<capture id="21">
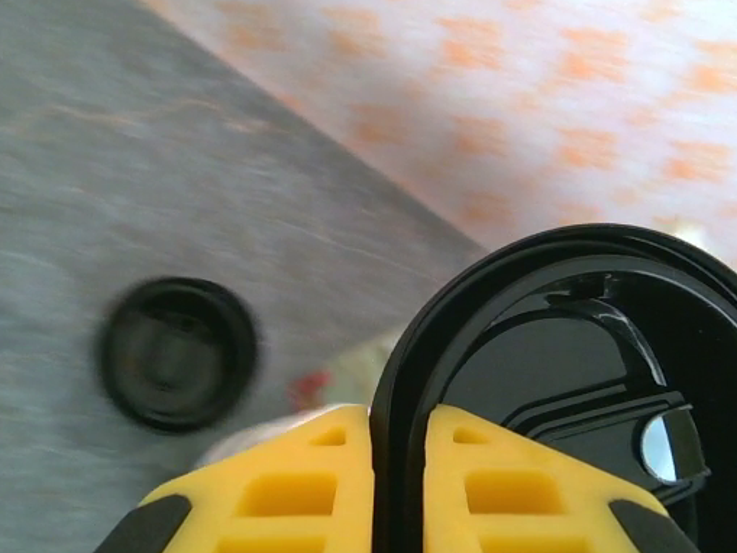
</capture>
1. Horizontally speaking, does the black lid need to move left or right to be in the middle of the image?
Right.
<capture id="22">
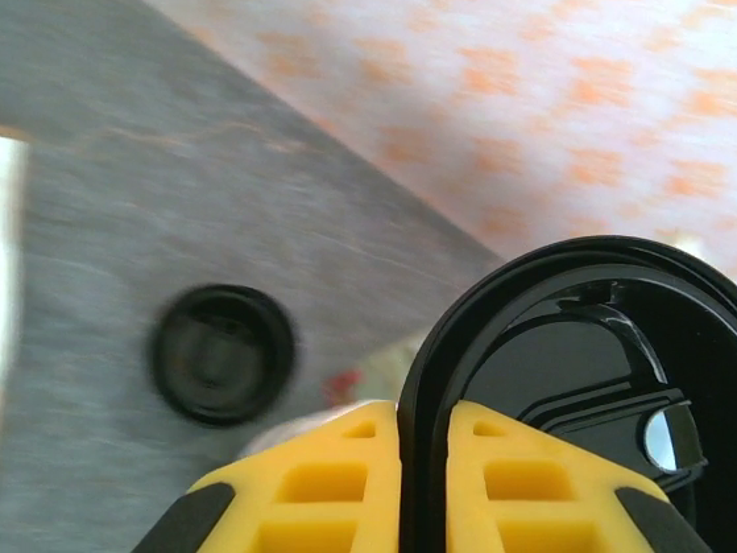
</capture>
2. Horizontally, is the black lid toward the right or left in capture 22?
Left.
